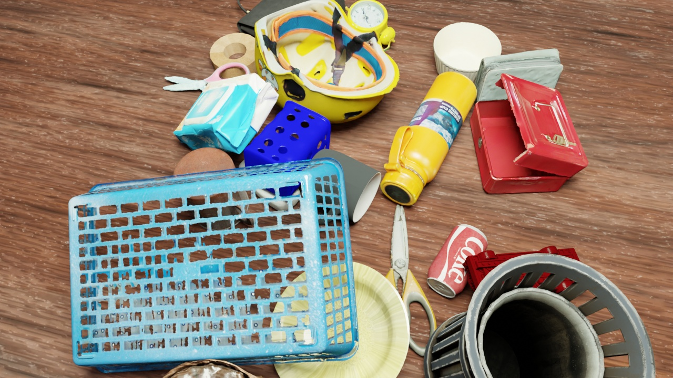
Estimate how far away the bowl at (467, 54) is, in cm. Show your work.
Endpoints: (433, 50), (501, 50)
Real span ≈ 12.0 cm
Span in the image = 501 - 433 = 68 px
Focal length ≈ 480 px
Distance from the camera = focal length × real span / span in the image = 480 × 12.0 / 68 = 84.7 cm
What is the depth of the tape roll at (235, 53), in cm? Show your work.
Endpoints: (209, 55), (254, 55)
Real span ≈ 8.5 cm
Span in the image = 254 - 209 = 45 px
Distance from the camera = focal length × real span / span in the image = 480 × 8.5 / 45 = 90.7 cm
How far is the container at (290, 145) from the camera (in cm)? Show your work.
Endpoints: (300, 105), (247, 166)
Real span ≈ 12.3 cm
Span in the image = √((300 - 247)² + (166 - 105)²) = 81 px
Distance from the camera = focal length × real span / span in the image = 480 × 12.3 / 81 = 72.9 cm
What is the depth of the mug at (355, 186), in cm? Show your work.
Endpoints: (321, 149), (361, 218)
Real span ≈ 11.8 cm
Span in the image = √((361 - 321)² + (218 - 149)²) = 80 px
Distance from the camera = focal length × real span / span in the image = 480 × 11.8 / 80 = 70.8 cm
